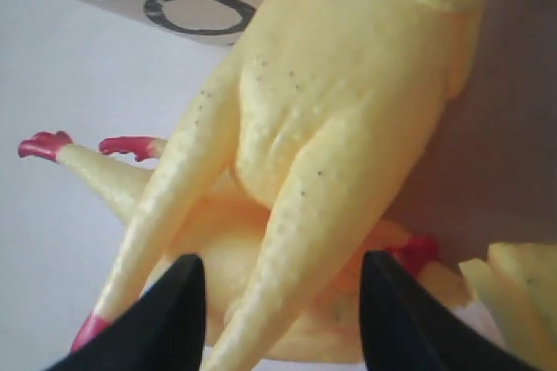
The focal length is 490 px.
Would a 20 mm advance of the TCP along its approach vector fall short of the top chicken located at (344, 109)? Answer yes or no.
Yes

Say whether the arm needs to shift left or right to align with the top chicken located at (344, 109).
It's right for the top chicken located at (344, 109).

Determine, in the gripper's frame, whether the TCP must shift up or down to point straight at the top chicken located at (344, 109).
Go up.

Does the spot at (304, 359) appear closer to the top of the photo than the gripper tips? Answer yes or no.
No.

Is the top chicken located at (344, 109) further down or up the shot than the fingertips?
The top chicken located at (344, 109) is further up in the shot.

